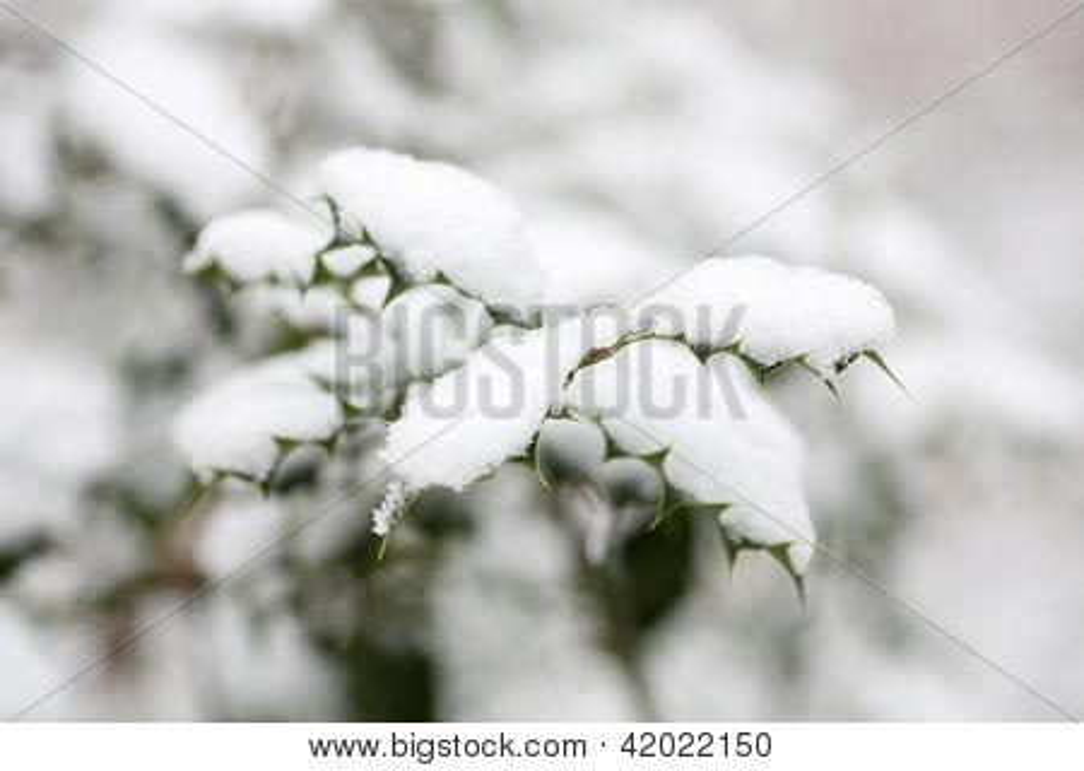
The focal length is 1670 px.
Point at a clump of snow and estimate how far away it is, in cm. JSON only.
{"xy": [772, 312], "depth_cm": 33.4}
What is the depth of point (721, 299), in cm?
33.7
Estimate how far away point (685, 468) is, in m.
0.36
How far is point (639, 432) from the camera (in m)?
0.36
